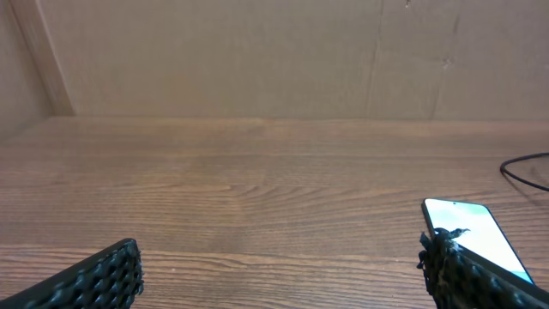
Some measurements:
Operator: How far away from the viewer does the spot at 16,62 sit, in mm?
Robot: 569 mm
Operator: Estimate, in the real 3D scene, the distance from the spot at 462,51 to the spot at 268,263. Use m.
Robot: 0.545 m
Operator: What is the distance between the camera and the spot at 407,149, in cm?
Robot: 49.0 cm
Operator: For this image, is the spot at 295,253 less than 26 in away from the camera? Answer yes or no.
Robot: Yes
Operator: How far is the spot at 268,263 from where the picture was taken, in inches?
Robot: 11.5 in
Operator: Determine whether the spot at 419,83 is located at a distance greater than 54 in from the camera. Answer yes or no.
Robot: No
